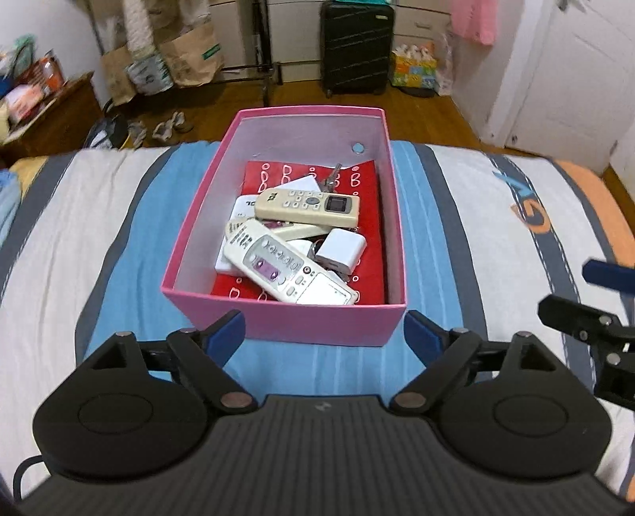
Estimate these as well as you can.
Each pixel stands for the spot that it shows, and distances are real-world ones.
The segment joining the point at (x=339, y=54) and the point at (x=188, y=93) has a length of 93.4 cm.
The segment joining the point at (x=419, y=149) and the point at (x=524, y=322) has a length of 35.3 cm.
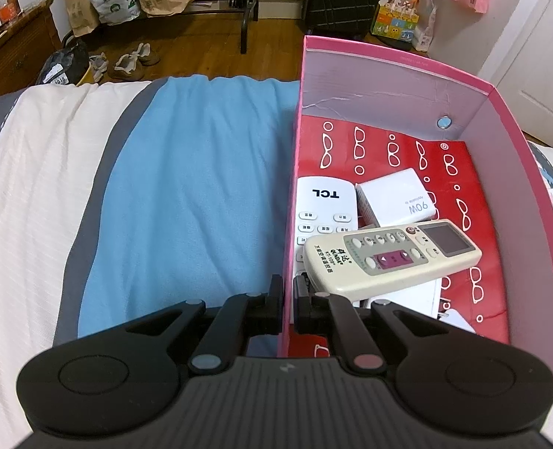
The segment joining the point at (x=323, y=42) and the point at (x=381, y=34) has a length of 149.6 cm.
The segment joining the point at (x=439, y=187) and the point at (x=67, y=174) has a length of 40.9 cm.
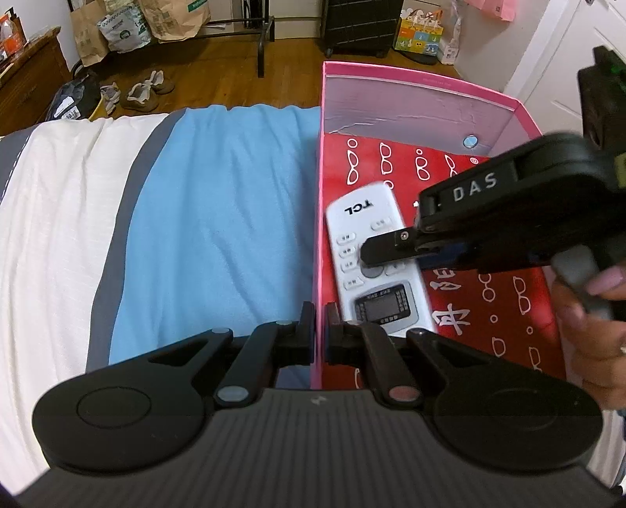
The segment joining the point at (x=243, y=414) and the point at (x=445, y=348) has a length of 5.9 cm.
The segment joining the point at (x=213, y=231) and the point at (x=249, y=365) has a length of 20.5 cm.
